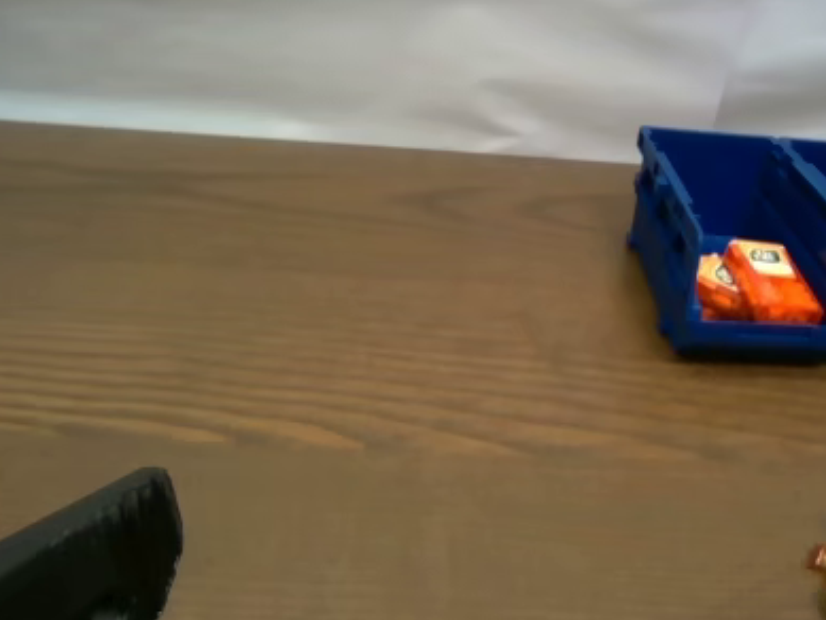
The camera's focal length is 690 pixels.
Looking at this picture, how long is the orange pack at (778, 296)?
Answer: 0.056 m.
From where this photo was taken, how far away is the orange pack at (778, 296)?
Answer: 0.380 m.
